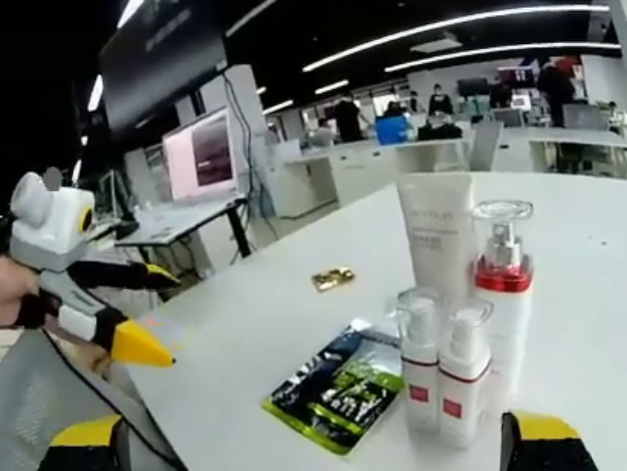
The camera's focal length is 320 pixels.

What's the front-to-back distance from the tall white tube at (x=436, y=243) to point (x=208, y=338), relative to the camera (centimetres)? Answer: 23.6 cm
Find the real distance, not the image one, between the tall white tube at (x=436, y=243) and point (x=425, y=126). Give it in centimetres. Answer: 280.6 cm
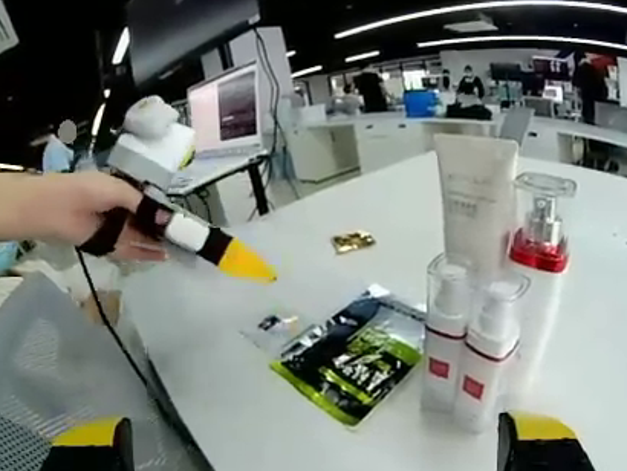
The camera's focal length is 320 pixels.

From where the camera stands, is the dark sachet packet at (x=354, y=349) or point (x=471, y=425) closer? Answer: point (x=471, y=425)
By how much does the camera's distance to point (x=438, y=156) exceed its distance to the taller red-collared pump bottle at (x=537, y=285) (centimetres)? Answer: 4.7 cm
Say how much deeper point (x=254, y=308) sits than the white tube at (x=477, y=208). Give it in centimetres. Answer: 20.9 cm
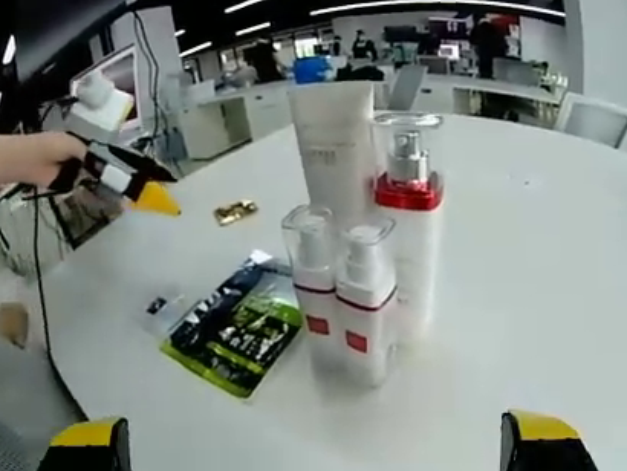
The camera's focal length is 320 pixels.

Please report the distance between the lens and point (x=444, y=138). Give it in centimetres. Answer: 71.7 cm
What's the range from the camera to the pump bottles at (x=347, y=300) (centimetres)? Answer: 17.0 cm
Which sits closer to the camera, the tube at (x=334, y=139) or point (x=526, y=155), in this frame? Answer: the tube at (x=334, y=139)
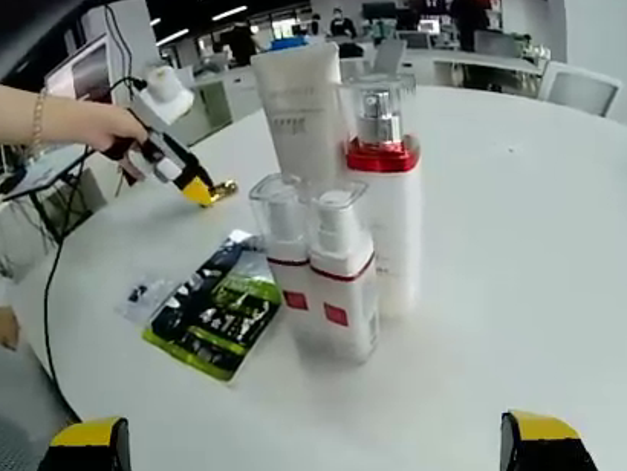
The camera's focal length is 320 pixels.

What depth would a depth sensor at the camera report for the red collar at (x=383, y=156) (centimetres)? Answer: 16.2 cm
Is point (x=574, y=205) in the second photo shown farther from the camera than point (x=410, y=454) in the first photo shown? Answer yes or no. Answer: yes
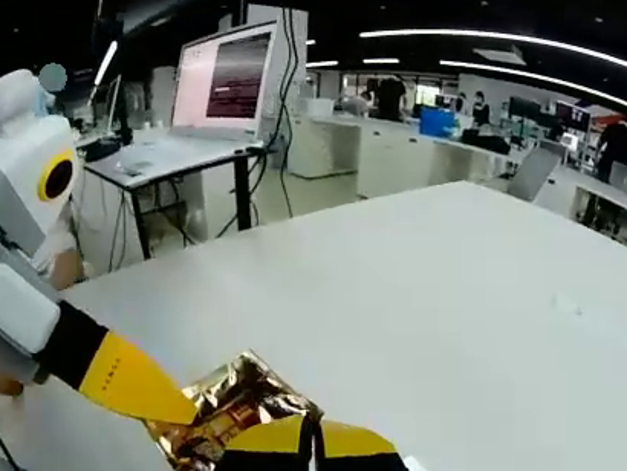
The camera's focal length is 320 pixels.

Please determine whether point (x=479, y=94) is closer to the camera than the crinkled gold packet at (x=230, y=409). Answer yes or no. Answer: no
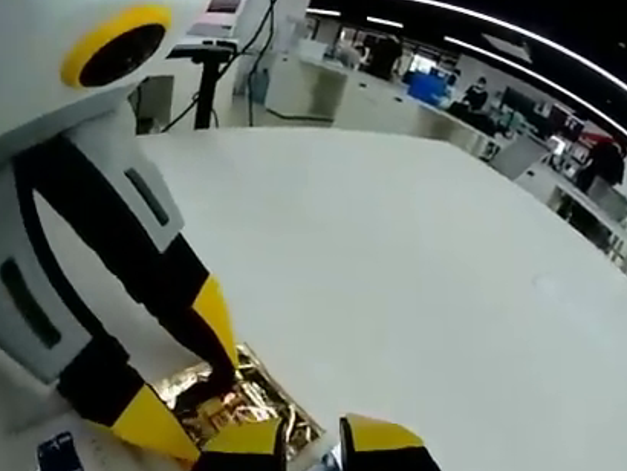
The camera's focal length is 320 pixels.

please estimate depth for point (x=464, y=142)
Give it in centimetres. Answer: 248.5 cm
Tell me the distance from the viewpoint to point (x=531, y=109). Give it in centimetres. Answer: 390.1 cm
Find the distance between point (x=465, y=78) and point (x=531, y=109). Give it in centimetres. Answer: 120.2 cm
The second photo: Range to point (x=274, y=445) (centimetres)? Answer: 20.7 cm
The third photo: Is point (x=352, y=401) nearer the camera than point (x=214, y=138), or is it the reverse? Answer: point (x=352, y=401)
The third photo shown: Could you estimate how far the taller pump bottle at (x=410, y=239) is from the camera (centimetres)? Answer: 18.2 cm
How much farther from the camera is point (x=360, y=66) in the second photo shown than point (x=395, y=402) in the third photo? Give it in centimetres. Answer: 476.8 cm
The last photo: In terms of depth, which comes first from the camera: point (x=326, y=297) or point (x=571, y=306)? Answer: point (x=326, y=297)
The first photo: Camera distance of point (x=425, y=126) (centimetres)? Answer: 266.7 cm
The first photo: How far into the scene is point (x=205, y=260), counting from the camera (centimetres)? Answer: 219.0 cm
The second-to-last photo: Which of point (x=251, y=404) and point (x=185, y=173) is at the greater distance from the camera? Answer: point (x=185, y=173)
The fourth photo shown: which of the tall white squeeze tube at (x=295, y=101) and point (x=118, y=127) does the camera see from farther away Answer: point (x=118, y=127)
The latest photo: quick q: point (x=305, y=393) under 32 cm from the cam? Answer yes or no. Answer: yes
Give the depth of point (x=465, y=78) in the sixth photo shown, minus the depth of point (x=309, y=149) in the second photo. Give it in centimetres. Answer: 65.9 cm
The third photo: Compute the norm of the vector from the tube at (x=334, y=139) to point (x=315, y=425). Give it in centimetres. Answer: 18.3 cm
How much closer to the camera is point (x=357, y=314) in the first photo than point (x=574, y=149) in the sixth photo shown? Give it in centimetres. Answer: 300.4 cm
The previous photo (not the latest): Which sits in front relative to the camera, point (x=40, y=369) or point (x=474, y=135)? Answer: point (x=40, y=369)
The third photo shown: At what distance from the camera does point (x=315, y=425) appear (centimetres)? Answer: 18.8 cm
